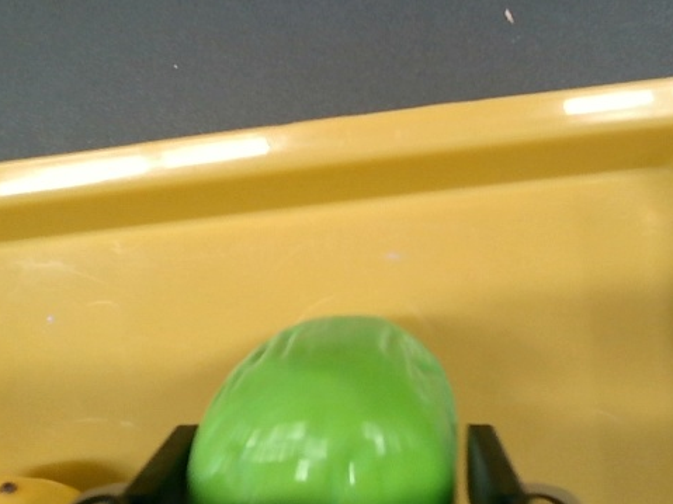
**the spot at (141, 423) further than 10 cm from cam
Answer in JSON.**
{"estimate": true}

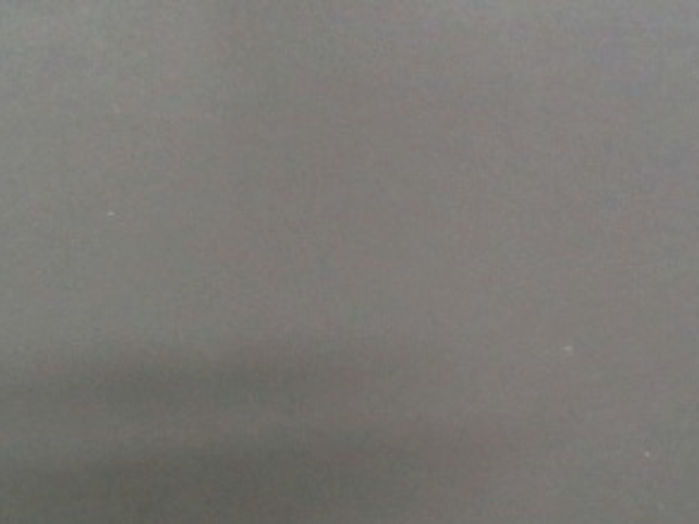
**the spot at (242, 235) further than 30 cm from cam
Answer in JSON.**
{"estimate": true}

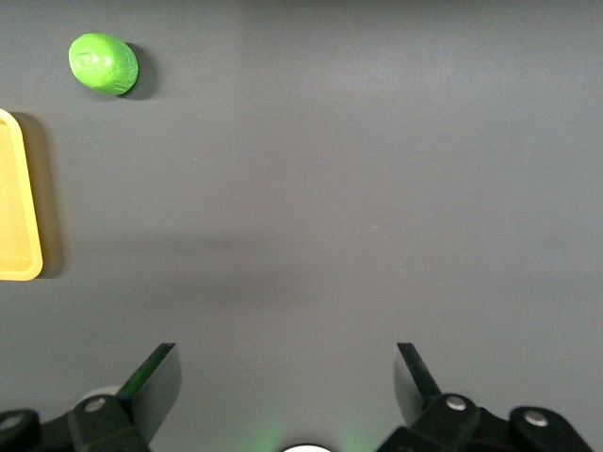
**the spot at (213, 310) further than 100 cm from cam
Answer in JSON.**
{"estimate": false}

